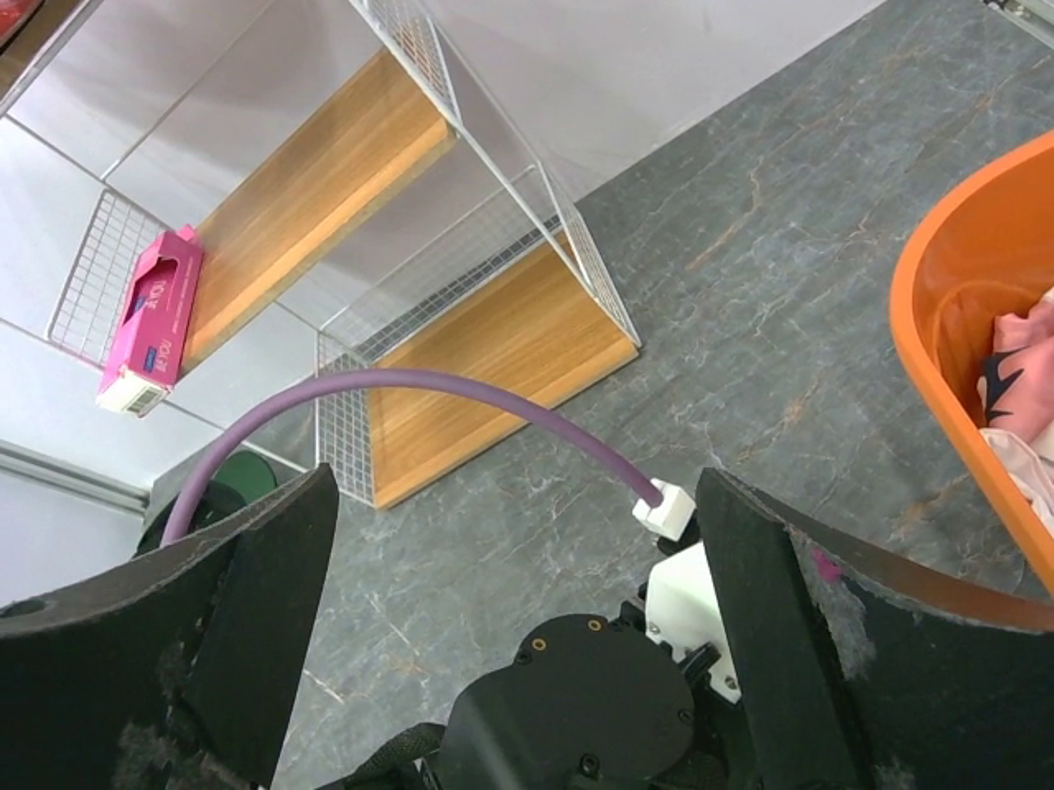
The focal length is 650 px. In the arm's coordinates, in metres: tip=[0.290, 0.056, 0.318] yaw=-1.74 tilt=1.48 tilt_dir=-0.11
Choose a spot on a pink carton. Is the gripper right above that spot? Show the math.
Pink carton: at (140, 374)
Where the gripper would land: (829, 684)
Error right in the image: about -0.311 m
Error up in the image: about 0.178 m
Image right, in the arm's axes = (cos(yaw), sin(yaw)) = (cos(-1.74), sin(-1.74)) = (-0.168, -0.986)
Image up, in the arm's axes = (-sin(yaw), cos(yaw)) = (0.986, -0.168)
Move = error right * image right + error up * image up = -0.311 * (-0.168, -0.986) + 0.178 * (0.986, -0.168) = (0.228, 0.277) m
New position = tip + move = (0.290, 0.056) + (0.228, 0.277) = (0.518, 0.333) m
Distance to move = sqrt(0.228^2 + 0.277^2) = 0.359 m
Lined up (within 0.02 m)? 0.359 >= 0.02, so no
